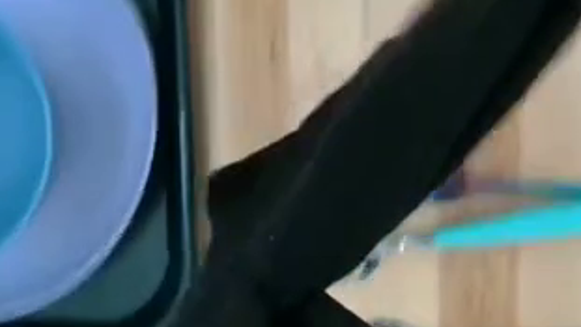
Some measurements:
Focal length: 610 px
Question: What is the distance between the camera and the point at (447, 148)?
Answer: 9.6 centimeters.

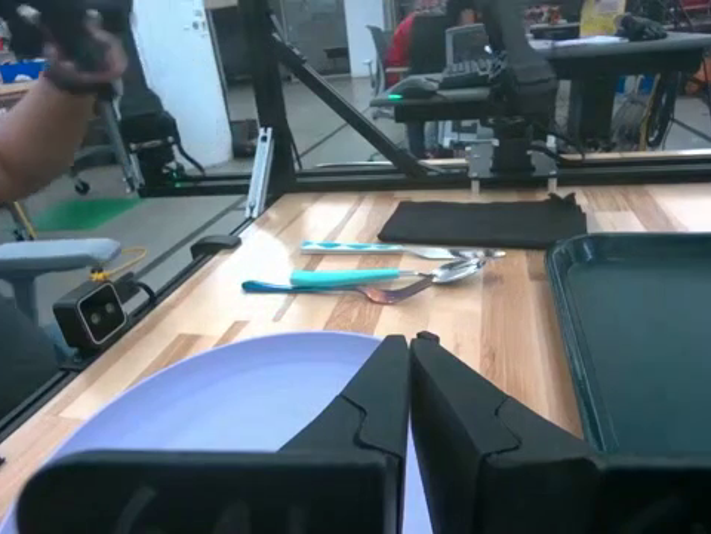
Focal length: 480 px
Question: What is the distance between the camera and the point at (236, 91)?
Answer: 517.1 centimeters.

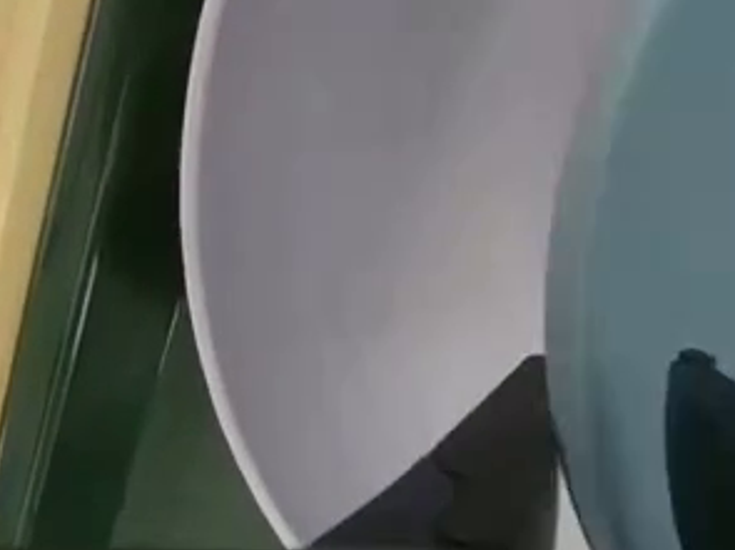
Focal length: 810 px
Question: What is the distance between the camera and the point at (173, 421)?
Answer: 17.8 centimeters.

